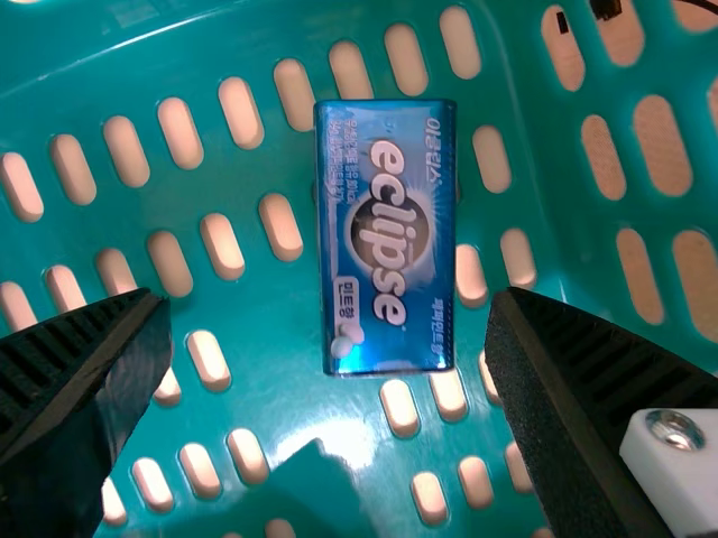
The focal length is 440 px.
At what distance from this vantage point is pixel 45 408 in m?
0.072

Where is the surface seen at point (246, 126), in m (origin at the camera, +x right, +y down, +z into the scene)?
(-0.036, -0.043, 0.137)

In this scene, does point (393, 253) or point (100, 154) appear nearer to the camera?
point (393, 253)

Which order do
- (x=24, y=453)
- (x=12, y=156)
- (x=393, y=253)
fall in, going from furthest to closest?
1. (x=12, y=156)
2. (x=393, y=253)
3. (x=24, y=453)

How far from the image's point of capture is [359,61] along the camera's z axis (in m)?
0.136

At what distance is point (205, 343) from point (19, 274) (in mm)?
64

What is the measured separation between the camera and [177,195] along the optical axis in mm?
140

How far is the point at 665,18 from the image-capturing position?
85 millimetres

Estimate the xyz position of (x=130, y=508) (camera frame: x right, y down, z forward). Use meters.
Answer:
(-0.082, 0.089, 0.156)

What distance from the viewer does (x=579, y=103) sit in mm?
115

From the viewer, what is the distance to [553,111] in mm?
125

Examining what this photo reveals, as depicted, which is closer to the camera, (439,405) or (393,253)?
(393,253)

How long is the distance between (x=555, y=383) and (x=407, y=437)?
87mm

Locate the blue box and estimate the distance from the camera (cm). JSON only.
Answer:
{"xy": [387, 135], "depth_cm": 11.2}

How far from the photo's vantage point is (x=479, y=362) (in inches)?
5.96

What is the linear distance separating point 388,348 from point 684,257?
0.240ft

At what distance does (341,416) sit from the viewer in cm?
15.3

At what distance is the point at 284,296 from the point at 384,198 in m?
0.053
